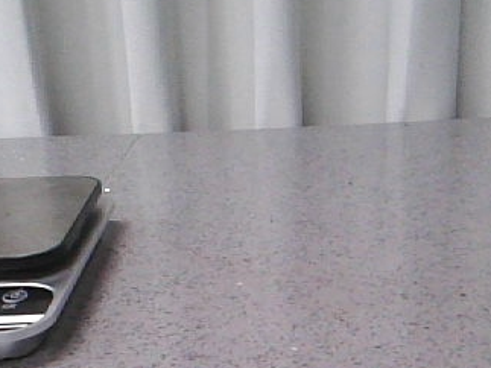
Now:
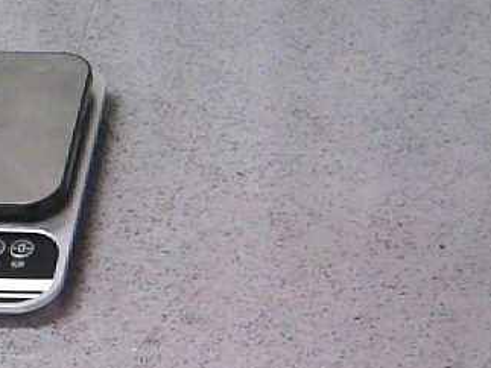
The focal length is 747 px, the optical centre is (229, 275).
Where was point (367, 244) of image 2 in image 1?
[382, 297]
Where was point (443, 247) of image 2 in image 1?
[464, 295]
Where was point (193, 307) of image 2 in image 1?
[196, 348]
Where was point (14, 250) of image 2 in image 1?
[6, 297]
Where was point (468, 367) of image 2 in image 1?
out of view
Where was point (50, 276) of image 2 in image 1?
[42, 311]
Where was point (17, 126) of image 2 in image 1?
[23, 214]
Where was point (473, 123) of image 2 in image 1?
[478, 219]
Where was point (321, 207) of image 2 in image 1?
[331, 276]
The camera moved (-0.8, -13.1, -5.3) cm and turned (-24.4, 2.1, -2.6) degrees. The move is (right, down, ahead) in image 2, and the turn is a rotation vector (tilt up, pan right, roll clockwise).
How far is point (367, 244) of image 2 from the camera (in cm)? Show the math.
In image 1: (382, 297)
Lens distortion: small
Without the rotation = (382, 297) rotated by (24.4, -2.1, 2.6) degrees = (371, -29)
Disparity in y = -29 - 244 = -273 px
Pixels from centre = -29 - 275 = -304 px
Depth = (focal length * move down - pixels from centre * move ahead) / disparity = (747 * (-13.1) - (-304) * (-5.3)) / (-273) = (-9785.7 - 1611.2) / (-273) = -11396.9 / (-273) = 41.7 cm
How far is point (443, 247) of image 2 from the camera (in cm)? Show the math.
In image 1: (464, 295)
Lens distortion: small
Without the rotation = (464, 295) rotated by (24.4, -2.1, 2.6) degrees = (458, -27)
Disparity in y = -27 - 247 = -274 px
Pixels from centre = -27 - 275 = -302 px
Depth = (focal length * move down - pixels from centre * move ahead) / disparity = (747 * (-13.1) - (-302) * (-5.3)) / (-274) = (-9785.7 - 1600.6) / (-274) = -11386.3 / (-274) = 41.6 cm
